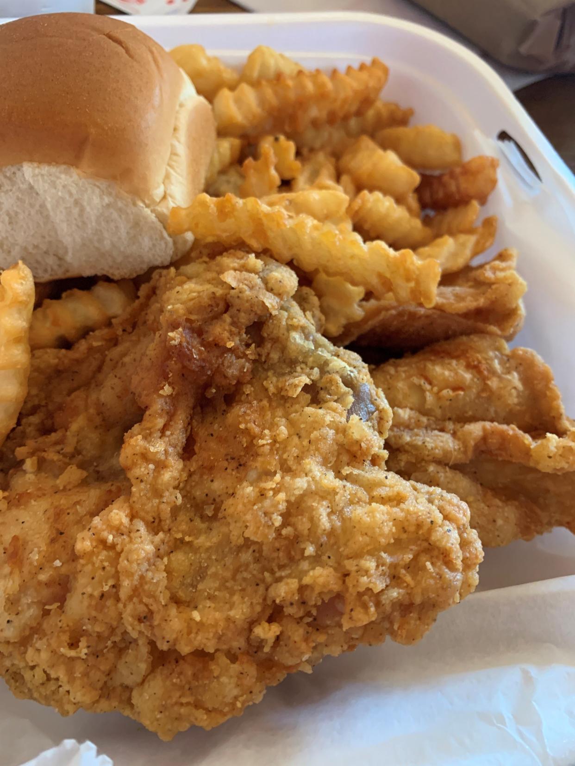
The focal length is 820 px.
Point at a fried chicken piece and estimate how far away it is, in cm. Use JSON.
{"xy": [448, 311], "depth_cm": 24.2}
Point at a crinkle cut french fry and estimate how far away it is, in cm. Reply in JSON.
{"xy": [309, 247], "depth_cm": 21.7}
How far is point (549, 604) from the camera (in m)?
0.218
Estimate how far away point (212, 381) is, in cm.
20.3
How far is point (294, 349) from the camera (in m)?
0.203
